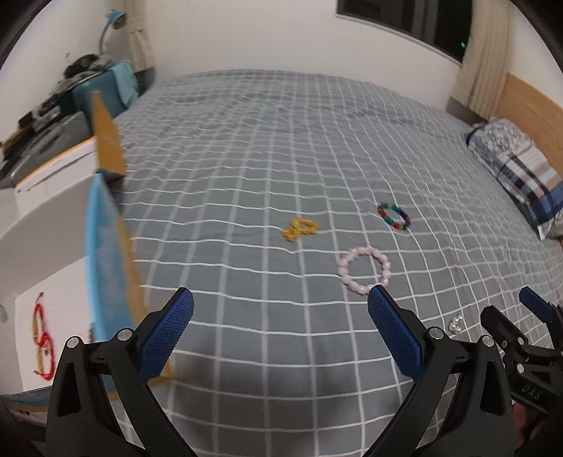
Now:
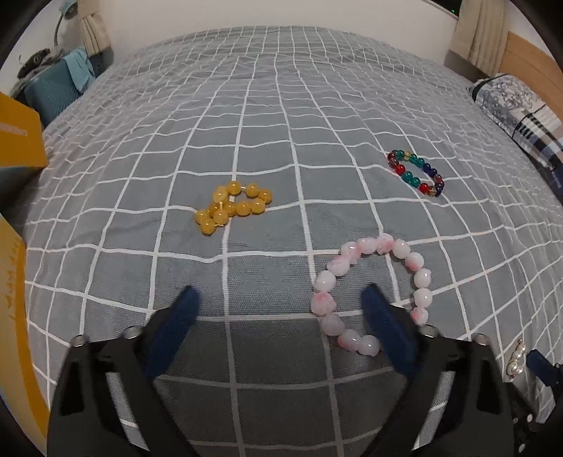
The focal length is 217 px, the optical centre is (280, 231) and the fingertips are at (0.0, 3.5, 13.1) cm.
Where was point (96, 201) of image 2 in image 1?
[212, 215]
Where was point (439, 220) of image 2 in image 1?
[401, 243]
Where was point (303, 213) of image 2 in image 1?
[334, 236]
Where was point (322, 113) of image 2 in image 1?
[342, 174]
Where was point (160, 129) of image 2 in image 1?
[243, 174]
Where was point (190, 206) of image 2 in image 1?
[278, 226]
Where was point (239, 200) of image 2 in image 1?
[303, 227]
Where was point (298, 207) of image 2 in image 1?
[331, 233]
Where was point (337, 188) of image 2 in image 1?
[349, 224]
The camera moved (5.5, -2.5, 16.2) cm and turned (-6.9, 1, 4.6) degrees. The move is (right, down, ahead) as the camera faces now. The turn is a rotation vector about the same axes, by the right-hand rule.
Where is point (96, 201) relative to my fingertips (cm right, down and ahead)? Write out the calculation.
In image 1: (212, 215)
Lens distortion: too large to triangulate
Depth by eye ≈ 14.0 cm
Right of the camera ≈ -16.4 cm
Down from the camera ≈ -2.7 cm
Offset = (right, down, depth) - fingertips = (-16.4, -2.7, 14.0) - (0.0, 3.5, 13.1) = (-16.4, -6.2, 0.9) cm
Between the fingers? no
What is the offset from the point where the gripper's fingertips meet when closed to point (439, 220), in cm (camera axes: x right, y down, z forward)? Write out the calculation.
In image 1: (401, 243)
Lens distortion: too large to triangulate
Depth by eye ≈ 14.0 cm
Right of the camera ≈ 12.9 cm
Down from the camera ≈ -0.8 cm
Offset = (right, down, depth) - fingertips = (12.9, -0.8, 14.0) - (0.0, 3.5, 13.1) = (12.9, -4.3, 0.9) cm
Between the fingers? no
